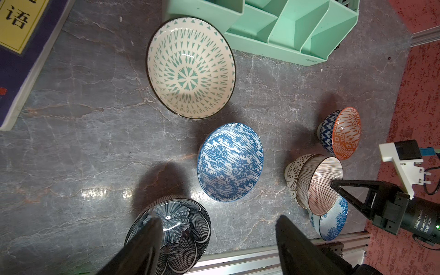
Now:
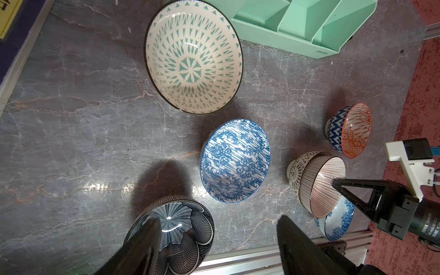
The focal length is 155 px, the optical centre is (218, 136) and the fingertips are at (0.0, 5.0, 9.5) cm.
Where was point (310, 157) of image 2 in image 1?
[305, 160]
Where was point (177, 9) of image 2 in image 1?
[175, 25]
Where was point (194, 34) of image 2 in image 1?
[191, 47]
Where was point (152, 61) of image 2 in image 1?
[153, 71]
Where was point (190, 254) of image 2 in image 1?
[188, 252]
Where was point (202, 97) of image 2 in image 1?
[199, 103]
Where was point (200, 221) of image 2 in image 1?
[198, 220]
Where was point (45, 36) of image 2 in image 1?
[57, 50]
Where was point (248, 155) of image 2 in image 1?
[243, 157]
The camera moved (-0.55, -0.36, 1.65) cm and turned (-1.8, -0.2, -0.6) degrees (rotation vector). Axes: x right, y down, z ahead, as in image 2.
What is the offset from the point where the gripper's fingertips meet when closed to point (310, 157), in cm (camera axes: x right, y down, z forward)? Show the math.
Match in image 1: (305, 160)
Lens distortion: small
Without the rotation = (305, 160) rotated by (1.8, 0.2, 0.6) degrees = (305, 156)
Parallax in x = 305 - 310 = -5 px, too small to triangulate
Depth by eye ≈ 29.7 cm
Right of the camera ≈ 17.8 cm
Down from the camera ≈ 3.7 cm
Offset = (right, down, depth) - fingertips = (17.8, 3.7, 29.7) - (0.0, 5.0, 9.5) = (17.8, -1.3, 20.2) cm
Is that point where the fingertips would close? no
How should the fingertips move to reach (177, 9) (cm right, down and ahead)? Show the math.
Match in image 1: (175, 25)
Lens distortion: small
Without the rotation = (175, 25) rotated by (1.8, 0.2, 0.6) degrees = (176, 17)
Parallax in y = 17 - 9 = 8 px, too small to triangulate
Depth by eye ≈ 16.4 cm
Right of the camera ≈ -4.3 cm
Down from the camera ≈ -12.6 cm
Offset = (right, down, depth) - fingertips = (-4.3, -12.6, 16.4) - (0.0, 5.0, 9.5) = (-4.3, -17.6, 6.9) cm
Is that point where the fingertips would close? no
